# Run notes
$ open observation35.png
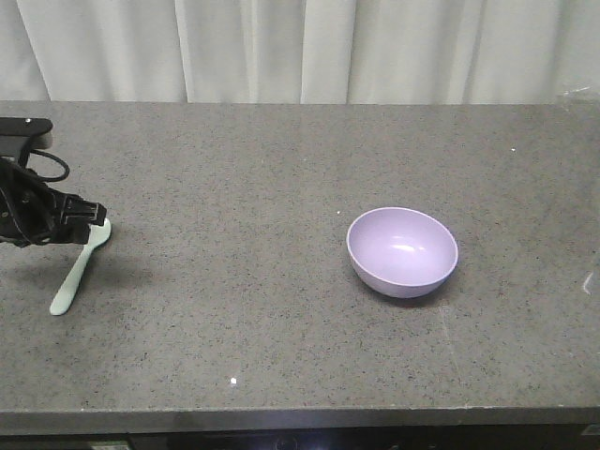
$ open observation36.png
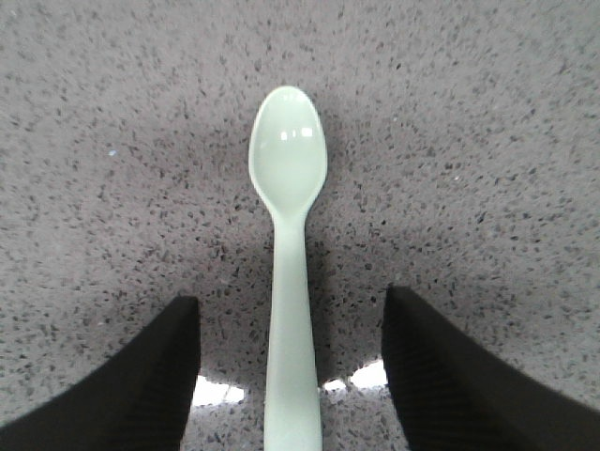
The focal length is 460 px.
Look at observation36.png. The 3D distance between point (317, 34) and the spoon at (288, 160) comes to 0.068 meters.
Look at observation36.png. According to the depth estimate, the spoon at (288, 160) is 0.199 meters from the camera.
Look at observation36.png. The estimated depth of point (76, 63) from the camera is 0.219 meters.
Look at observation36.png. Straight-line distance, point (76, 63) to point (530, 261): 0.225 meters.
